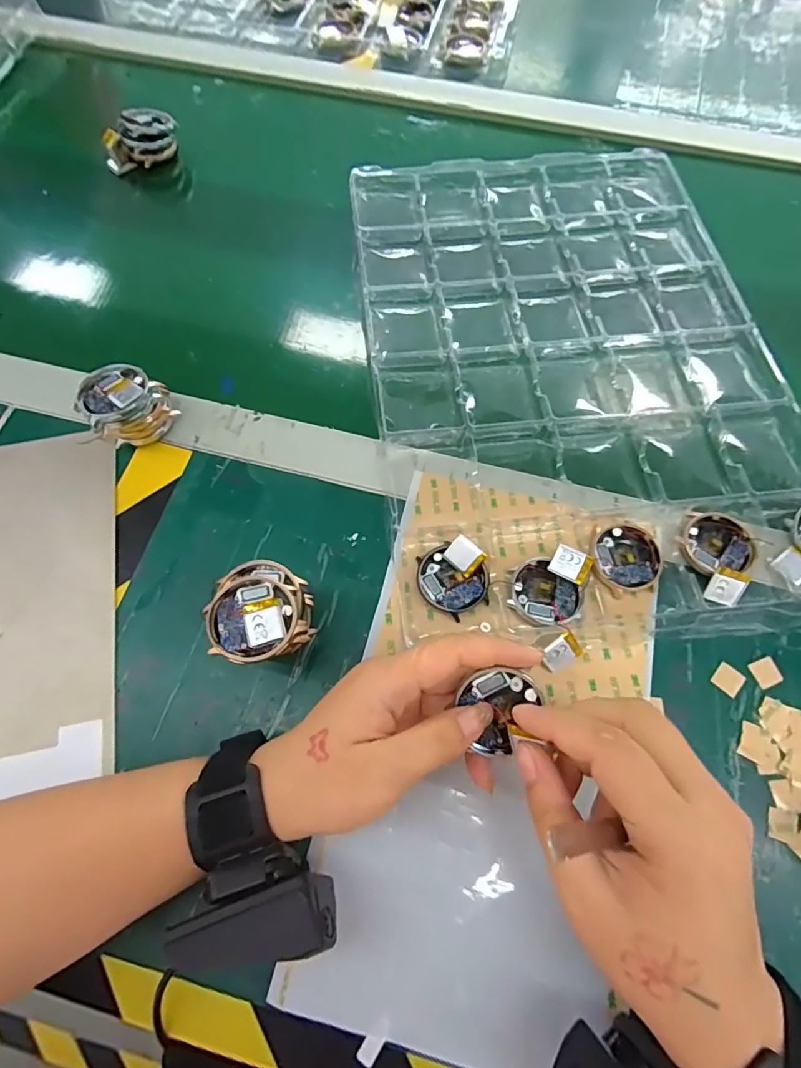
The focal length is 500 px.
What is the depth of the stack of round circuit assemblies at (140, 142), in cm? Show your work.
Opposite edges: (102, 142), (177, 142)
Physical span ≈ 7.0 cm
Span in the image = 177 − 102 = 75 px
Distance = focal length × physical span / span in the image = 500 × 7.0 / 75 = 46.7 cm
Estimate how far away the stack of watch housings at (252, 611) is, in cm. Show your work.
Opposite edges: (203, 611), (312, 611)
Physical span ≈ 6.2 cm
Span in the image = 312 − 203 = 109 px
Distance = focal length × physical span / span in the image = 500 × 6.2 / 109 = 28.4 cm
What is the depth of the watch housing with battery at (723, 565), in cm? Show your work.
Opposite edges: (720, 514), (720, 605)
Physical span ≈ 5.8 cm
Span in the image = 605 − 514 = 91 px
Distance = focal length × physical span / span in the image = 500 × 5.8 / 91 = 31.9 cm
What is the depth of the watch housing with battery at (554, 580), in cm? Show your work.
Opposite edges: (511, 577), (588, 577)
Physical span ≈ 4.8 cm
Span in the image = 588 − 511 = 77 px
Distance = focal length × physical span / span in the image = 500 × 4.8 / 77 = 31.2 cm
